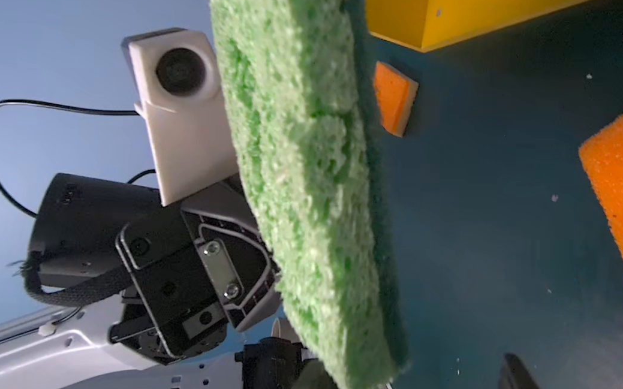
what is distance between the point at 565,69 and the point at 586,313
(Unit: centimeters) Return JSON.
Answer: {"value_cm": 16.6}
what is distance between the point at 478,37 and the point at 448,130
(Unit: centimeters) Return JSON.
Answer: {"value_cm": 9.7}
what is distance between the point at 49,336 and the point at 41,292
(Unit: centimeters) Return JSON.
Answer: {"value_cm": 7.3}
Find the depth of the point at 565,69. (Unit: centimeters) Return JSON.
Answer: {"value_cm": 26.8}
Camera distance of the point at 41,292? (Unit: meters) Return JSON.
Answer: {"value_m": 0.306}
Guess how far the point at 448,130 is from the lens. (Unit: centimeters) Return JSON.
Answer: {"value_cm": 41.4}
